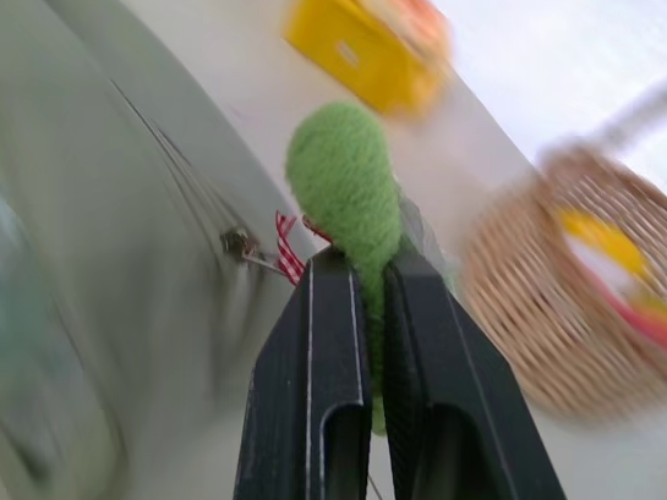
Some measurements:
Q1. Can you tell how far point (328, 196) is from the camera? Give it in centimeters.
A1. About 8.5 centimeters.

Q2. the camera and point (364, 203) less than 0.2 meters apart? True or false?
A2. true

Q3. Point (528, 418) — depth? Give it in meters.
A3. The camera is 0.062 meters from point (528, 418).

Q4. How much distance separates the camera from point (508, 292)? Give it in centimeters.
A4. Looks like 31.6 centimeters.

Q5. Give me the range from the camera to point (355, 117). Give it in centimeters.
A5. About 8.7 centimeters from the camera.

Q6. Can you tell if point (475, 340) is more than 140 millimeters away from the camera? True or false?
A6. false

